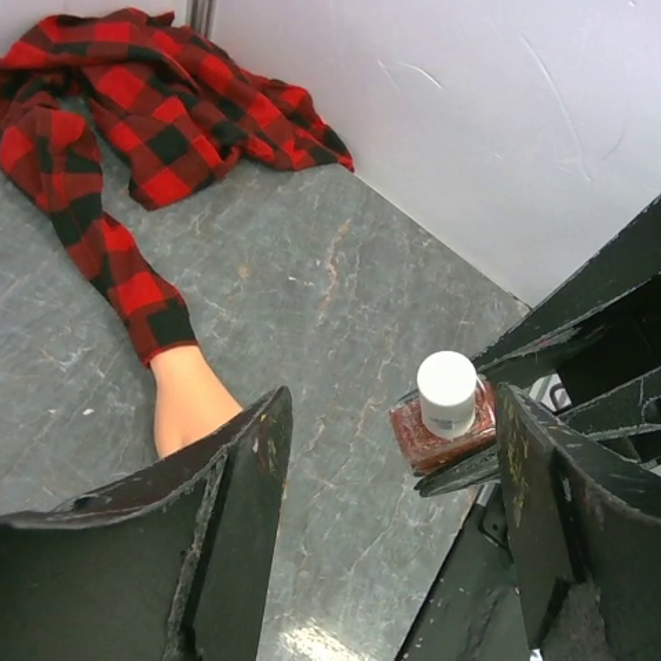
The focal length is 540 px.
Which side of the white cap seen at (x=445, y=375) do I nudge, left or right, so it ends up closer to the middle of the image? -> Right
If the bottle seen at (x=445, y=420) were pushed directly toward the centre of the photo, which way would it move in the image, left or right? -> Left
